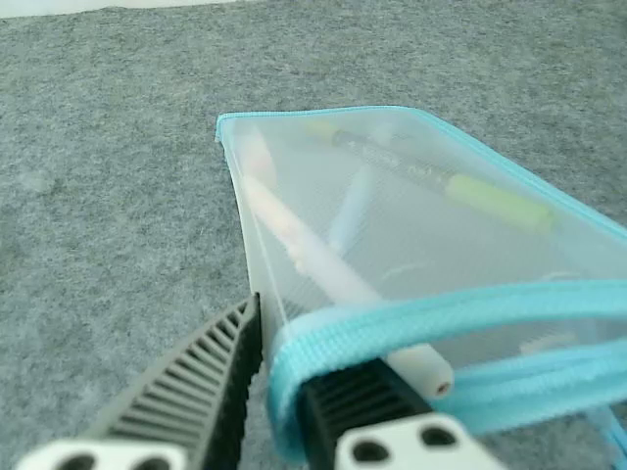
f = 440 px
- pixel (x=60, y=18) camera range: 12.6 in
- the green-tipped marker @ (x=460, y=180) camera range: 8.7 in
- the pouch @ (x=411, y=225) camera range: 7.6 in
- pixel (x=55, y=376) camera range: 7.3 in
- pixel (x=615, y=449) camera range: 6.5 in
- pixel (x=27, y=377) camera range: 7.3 in
